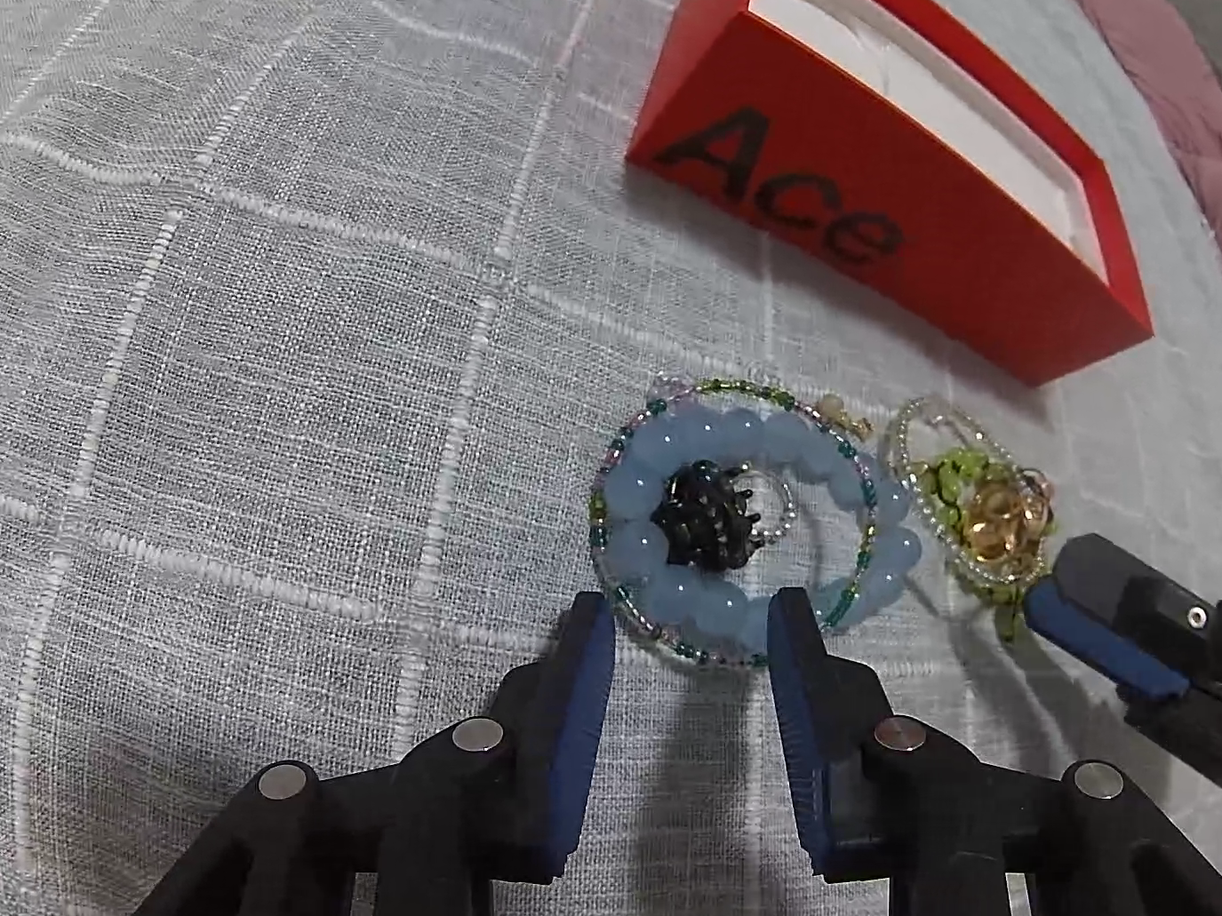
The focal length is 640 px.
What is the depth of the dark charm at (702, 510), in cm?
14.2
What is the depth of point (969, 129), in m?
0.218
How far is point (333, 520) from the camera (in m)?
0.104
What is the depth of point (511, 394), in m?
0.132
